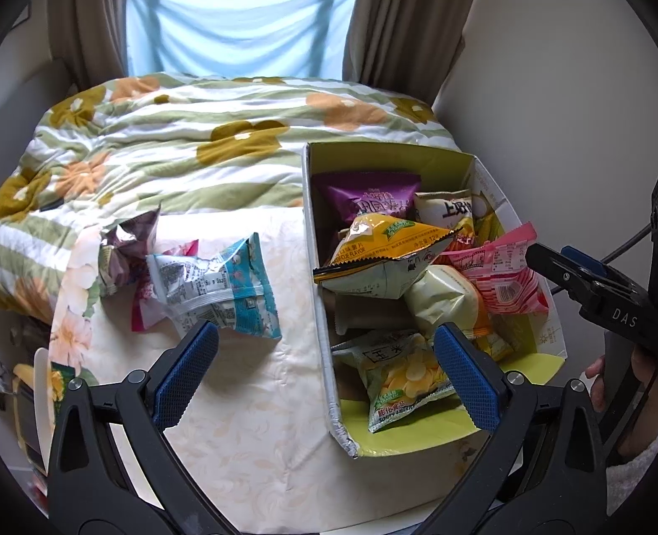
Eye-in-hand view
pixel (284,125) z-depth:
0.733 m.
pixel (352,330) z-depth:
0.299 m.
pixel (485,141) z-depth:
0.844 m.
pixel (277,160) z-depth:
0.649 m.
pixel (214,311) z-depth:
0.221 m.
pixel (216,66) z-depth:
0.983 m.
